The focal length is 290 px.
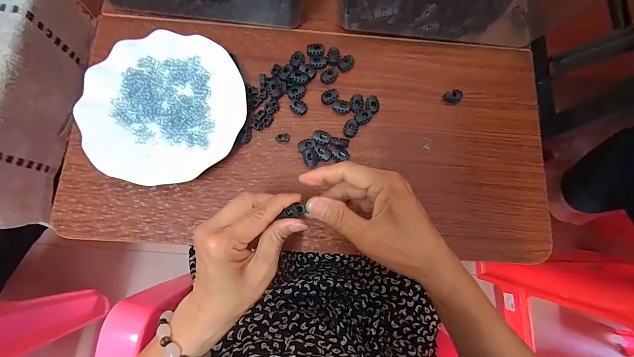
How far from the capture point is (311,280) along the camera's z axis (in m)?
0.440

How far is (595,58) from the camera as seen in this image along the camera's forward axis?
368 millimetres

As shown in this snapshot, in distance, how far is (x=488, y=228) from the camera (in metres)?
0.346

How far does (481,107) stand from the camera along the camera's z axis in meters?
0.376

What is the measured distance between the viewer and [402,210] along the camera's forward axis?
0.231 metres

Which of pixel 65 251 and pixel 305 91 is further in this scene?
pixel 65 251

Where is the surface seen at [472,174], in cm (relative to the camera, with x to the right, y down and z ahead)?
(19.5, -0.5, 35.9)

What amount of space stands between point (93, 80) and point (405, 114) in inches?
14.76

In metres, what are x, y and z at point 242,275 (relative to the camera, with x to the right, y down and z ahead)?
(-0.061, 0.079, 0.237)

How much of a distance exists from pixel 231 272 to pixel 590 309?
731mm

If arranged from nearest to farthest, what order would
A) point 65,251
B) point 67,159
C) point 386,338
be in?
point 67,159
point 386,338
point 65,251

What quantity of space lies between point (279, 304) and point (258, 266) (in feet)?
0.673

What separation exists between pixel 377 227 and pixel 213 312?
0.506ft

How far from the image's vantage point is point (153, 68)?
1.155ft

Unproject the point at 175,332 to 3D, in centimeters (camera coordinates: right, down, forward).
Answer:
(-12.2, 13.2, 24.8)

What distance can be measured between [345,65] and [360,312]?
0.344 meters

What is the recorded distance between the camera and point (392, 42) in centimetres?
39.3

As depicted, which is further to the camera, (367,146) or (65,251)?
(65,251)

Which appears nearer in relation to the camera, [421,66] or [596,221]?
[421,66]

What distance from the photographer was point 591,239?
848 mm

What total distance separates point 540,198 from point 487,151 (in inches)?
3.26

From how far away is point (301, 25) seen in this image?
1.277ft

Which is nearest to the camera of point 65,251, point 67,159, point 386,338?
point 67,159
